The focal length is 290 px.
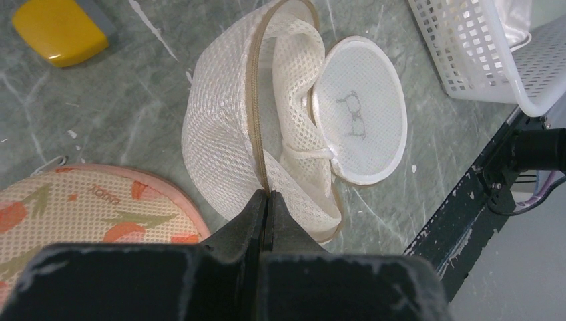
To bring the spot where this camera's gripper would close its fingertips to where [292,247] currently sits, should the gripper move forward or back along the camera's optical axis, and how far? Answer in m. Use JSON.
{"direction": "back", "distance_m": 0.071}

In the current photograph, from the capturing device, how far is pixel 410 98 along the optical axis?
0.37 m

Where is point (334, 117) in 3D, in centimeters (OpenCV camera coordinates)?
(5.8, -5.0, 31.8)

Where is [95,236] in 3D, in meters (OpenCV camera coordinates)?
(-0.136, 0.054, 0.207)

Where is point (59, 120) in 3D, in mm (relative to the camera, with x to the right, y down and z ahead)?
(-167, -32, 213)

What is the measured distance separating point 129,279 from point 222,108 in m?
0.12

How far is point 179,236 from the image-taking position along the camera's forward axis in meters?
0.23

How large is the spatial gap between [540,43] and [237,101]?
1.689ft

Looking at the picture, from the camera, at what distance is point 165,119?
24.6 cm

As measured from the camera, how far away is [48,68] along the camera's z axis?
0.21 m

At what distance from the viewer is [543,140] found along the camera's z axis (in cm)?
41.9

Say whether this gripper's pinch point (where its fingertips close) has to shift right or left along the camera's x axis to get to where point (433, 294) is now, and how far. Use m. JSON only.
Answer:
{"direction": "right", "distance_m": 0.023}

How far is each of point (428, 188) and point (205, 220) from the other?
11.73 inches

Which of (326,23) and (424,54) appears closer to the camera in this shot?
(326,23)

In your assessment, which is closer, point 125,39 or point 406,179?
point 125,39

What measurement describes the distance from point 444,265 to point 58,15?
1.608 ft

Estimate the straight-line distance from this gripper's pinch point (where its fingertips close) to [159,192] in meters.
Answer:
0.11

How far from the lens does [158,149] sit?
0.24 meters

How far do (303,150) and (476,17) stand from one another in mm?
243

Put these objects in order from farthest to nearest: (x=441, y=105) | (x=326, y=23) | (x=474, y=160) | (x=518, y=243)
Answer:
(x=518, y=243) → (x=474, y=160) → (x=441, y=105) → (x=326, y=23)

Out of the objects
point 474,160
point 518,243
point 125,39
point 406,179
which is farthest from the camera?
point 518,243

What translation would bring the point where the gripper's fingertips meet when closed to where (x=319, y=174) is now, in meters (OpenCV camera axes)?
(0.035, -0.008, 0.074)

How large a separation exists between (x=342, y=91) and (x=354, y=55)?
0.155 ft

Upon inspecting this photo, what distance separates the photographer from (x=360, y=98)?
0.34 meters

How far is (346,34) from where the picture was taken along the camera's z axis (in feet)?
1.08

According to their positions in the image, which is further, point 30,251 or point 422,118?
point 422,118

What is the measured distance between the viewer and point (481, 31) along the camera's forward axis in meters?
0.29
